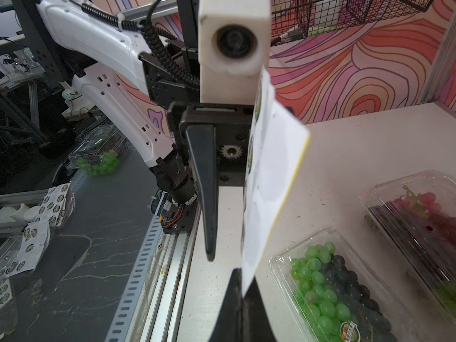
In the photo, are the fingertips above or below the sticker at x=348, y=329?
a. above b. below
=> a
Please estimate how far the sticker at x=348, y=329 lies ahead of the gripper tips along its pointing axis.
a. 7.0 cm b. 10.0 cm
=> a
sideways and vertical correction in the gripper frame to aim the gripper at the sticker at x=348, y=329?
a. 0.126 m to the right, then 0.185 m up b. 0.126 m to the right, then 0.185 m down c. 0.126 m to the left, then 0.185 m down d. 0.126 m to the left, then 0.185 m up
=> b
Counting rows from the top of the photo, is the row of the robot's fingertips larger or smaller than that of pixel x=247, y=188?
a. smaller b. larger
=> b
